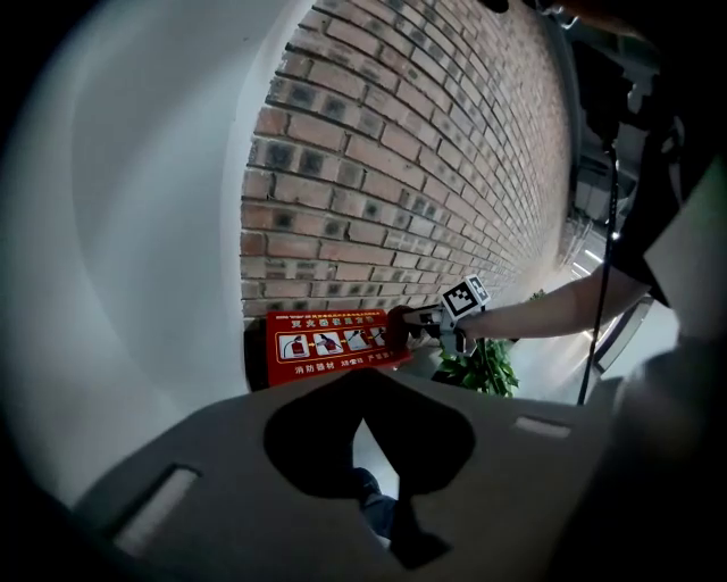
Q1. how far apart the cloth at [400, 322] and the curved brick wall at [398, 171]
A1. 386 millimeters

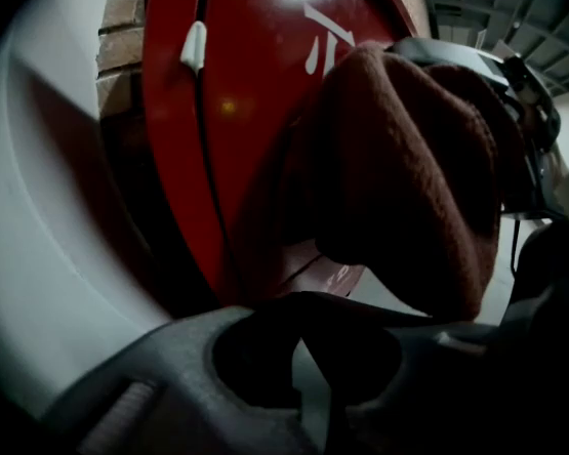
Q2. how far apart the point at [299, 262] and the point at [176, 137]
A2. 117 millimeters

